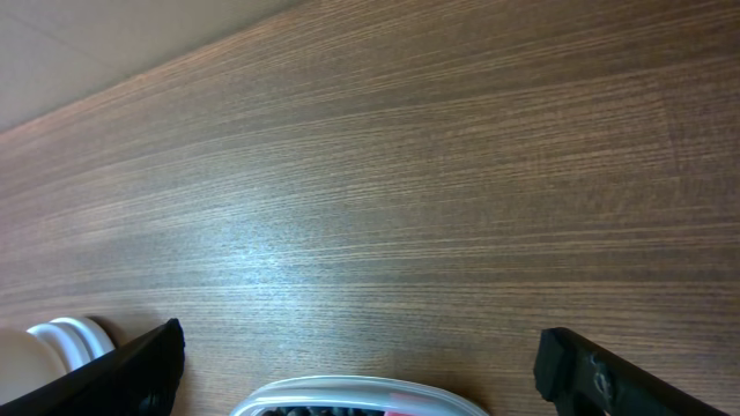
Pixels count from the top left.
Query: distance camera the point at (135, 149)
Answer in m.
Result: About 0.389m from the camera.
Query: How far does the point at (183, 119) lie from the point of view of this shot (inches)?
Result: Looks like 14.4in.
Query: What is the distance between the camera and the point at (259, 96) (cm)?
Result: Approximately 33.2cm.
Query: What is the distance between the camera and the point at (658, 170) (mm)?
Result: I'd estimate 205mm.
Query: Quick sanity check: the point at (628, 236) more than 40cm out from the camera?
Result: nope
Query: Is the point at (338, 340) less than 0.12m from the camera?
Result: nope
